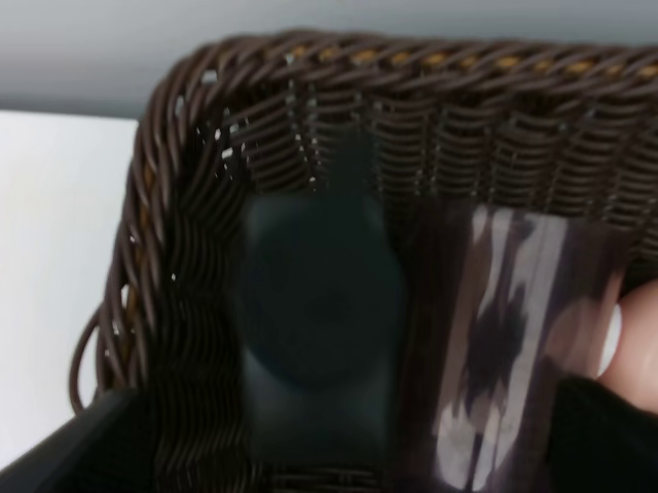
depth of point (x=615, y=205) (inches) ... 10
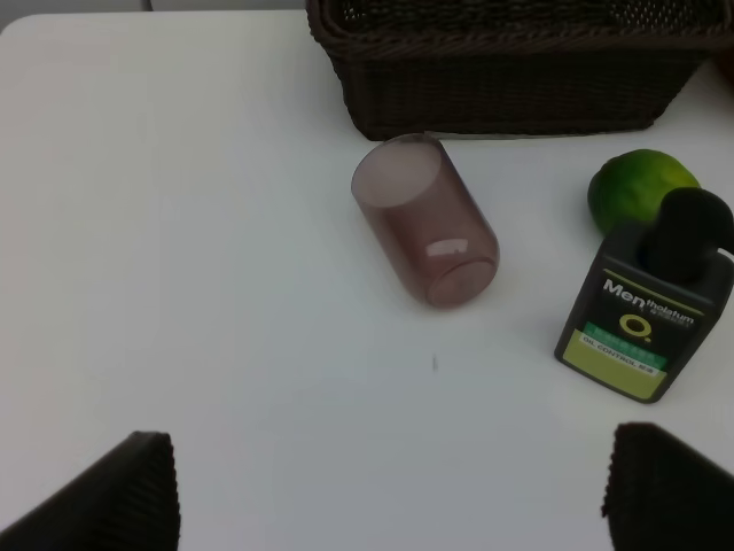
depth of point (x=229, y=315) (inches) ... 17
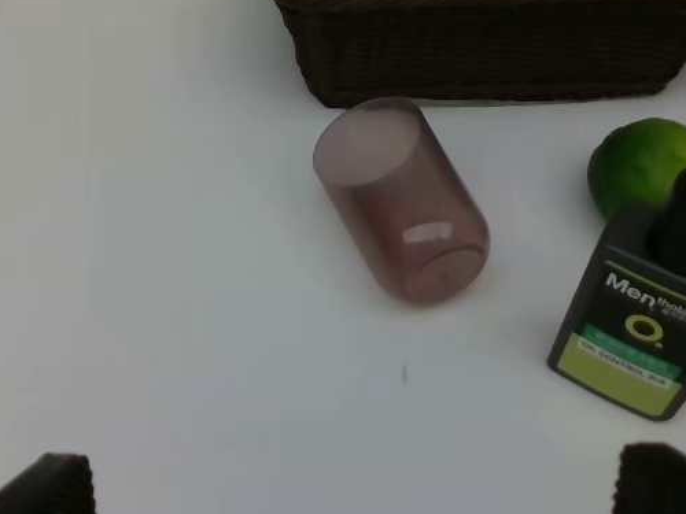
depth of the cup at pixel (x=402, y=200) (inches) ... 16
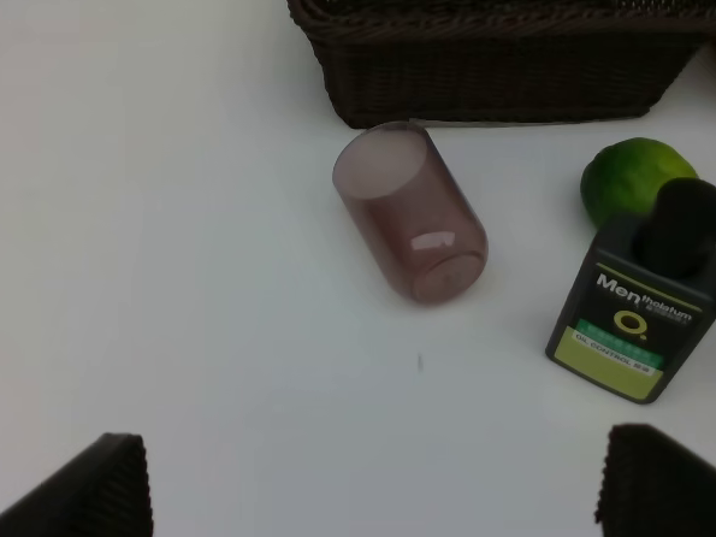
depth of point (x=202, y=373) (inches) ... 16
